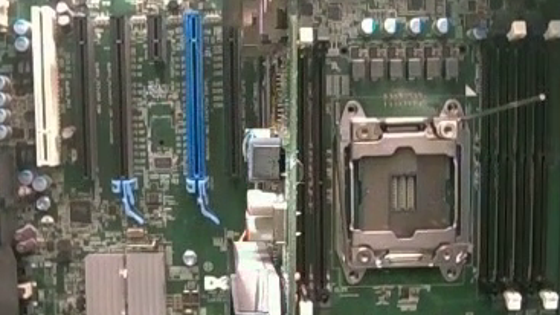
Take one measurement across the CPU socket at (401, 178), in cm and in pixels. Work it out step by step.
Physical span ~ 8.3 cm
Endpoints: (401, 119), (403, 267)
Span in pixels = sqrt((403 - 401)**2 + (267 - 119)**2) = 148 px
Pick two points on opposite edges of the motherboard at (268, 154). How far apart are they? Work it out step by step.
Physical span ~ 30.7 cm
Endpoints: (14, 154), (559, 154)
Span in pixels = 559 - 14 = 545 px
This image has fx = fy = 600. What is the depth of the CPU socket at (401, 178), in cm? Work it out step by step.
Depth = focal length * physical span / span in pixels = 600 * 8.3 / 148 = 33.6 cm
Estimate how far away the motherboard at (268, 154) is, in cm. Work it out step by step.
Depth = focal length * physical span / span in pixels = 600 * 30.7 / 545 = 33.8 cm
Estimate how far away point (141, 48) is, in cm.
33.5
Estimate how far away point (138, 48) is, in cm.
33.5
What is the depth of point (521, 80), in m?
0.333
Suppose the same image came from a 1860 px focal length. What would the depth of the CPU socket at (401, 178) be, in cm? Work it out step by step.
Depth = focal length * physical span / span in pixels = 1860 * 8.3 / 148 = 104.3 cm
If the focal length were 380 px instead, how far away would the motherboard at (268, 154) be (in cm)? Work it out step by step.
Depth = focal length * physical span / span in pixels = 380 * 30.7 / 545 = 21.4 cm
